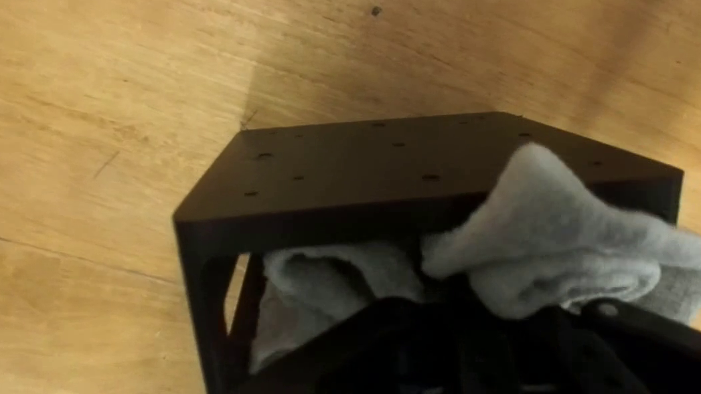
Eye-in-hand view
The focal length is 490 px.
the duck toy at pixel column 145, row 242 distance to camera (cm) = not in this picture
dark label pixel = no dark label in this image
the cloth at pixel column 553, row 234 depth (cm) = 10.5
camera-nearest of point column 154, row 333 and point column 502, row 263 = point column 502, row 263
point column 571, row 334 distance from point column 289, row 118 (cm) = 17.9
